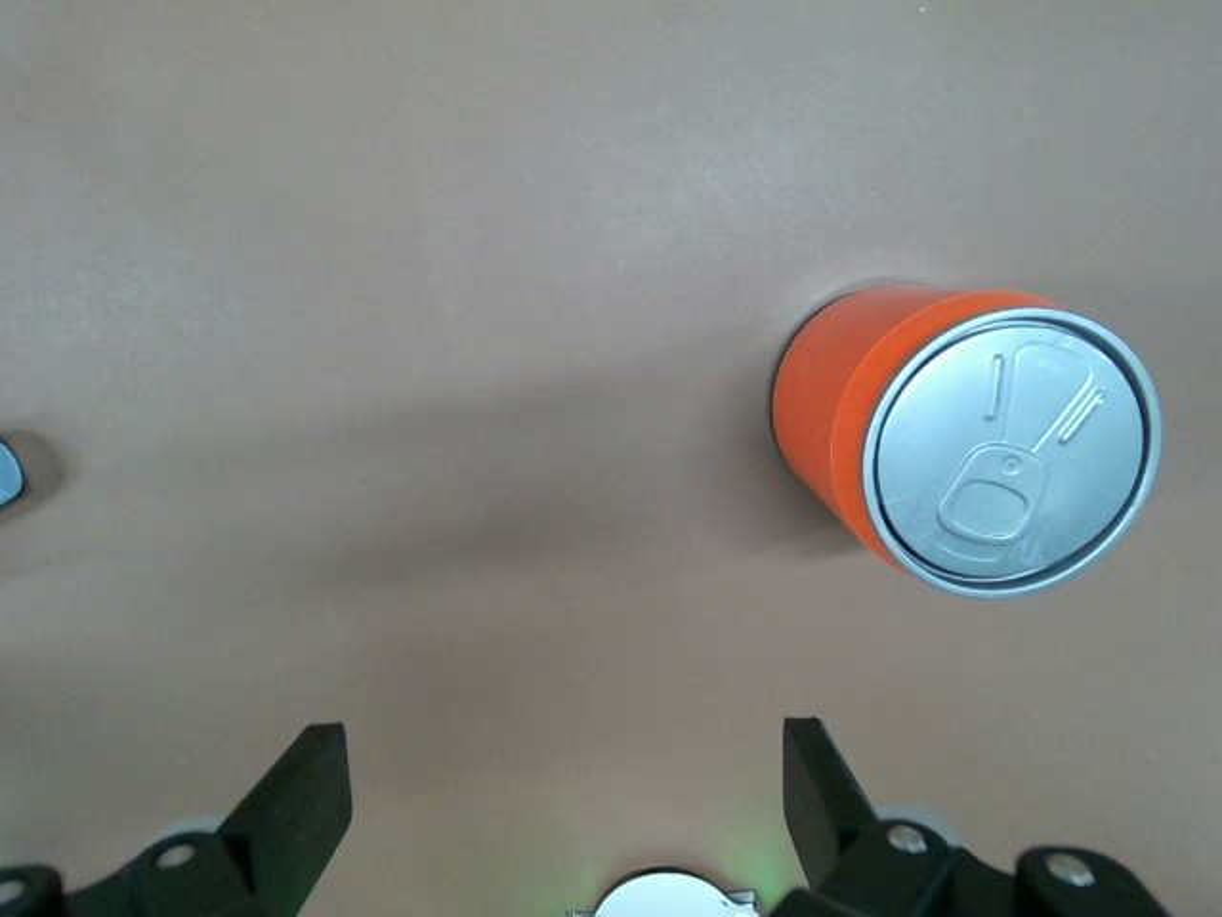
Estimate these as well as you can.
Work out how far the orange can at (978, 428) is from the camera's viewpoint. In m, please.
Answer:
about 0.435 meters
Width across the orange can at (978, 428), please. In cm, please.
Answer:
about 17.6 centimeters
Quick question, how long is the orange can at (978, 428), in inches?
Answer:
about 10.0 inches
